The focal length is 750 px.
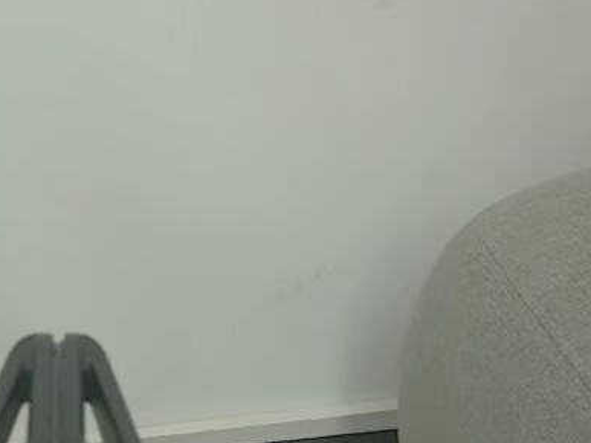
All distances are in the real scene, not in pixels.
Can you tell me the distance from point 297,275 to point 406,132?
14.1cm

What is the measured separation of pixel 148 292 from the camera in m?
0.640

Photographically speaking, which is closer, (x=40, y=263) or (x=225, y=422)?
(x=40, y=263)

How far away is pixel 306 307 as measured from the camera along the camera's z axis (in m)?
0.669

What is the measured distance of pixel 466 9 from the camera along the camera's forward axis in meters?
0.578

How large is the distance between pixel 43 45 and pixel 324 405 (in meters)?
0.412

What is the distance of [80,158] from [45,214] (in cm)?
5.9

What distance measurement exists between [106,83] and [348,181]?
203 millimetres

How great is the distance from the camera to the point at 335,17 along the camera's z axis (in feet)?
1.857

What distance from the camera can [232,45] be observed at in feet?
1.842

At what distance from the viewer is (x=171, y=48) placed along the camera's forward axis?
55.5 cm

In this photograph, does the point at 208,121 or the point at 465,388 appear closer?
the point at 465,388

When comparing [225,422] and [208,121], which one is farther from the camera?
[225,422]

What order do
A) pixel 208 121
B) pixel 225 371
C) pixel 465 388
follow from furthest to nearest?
pixel 225 371 → pixel 208 121 → pixel 465 388

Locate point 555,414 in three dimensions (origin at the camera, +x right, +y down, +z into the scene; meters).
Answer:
(0.107, 0.084, 0.356)

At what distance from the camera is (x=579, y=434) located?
341 millimetres

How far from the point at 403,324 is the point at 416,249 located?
73 millimetres

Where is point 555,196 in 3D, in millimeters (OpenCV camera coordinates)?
(137, -12, 477)

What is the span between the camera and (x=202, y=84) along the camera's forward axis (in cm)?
56.9

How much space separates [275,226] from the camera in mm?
631

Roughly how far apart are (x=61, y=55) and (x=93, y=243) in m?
0.158

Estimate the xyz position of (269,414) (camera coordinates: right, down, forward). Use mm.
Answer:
(-25, 183, 717)

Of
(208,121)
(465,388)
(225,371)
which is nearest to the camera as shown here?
(465,388)
